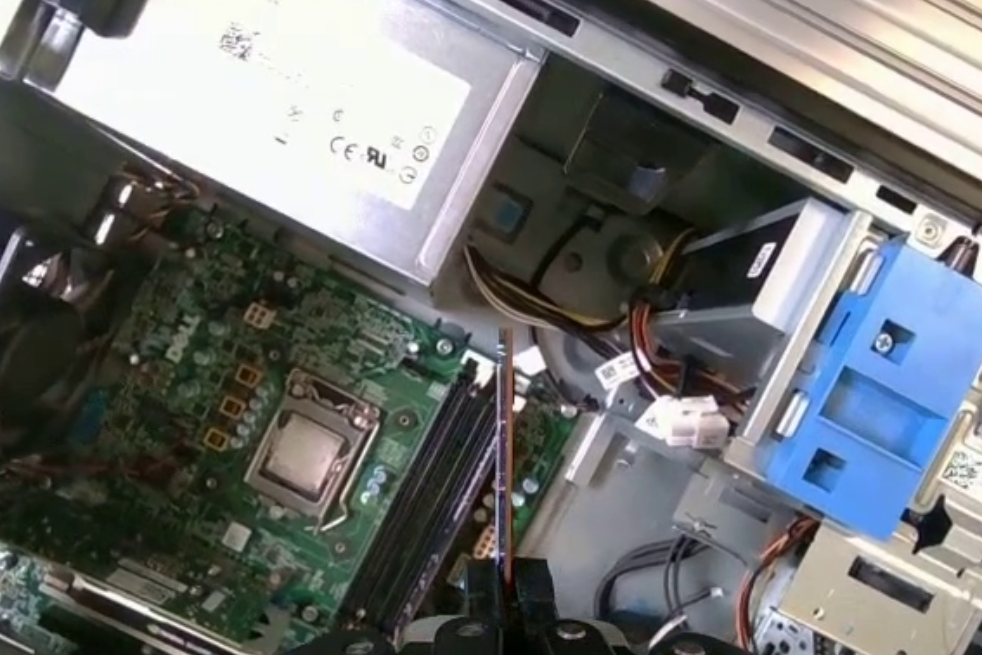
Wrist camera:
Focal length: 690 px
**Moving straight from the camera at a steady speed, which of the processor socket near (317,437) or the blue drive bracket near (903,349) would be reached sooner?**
the blue drive bracket

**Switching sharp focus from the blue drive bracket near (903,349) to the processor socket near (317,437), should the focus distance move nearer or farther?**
farther

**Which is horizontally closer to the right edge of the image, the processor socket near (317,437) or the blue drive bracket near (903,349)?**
the blue drive bracket

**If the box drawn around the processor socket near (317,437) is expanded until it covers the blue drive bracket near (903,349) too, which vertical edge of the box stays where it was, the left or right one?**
left

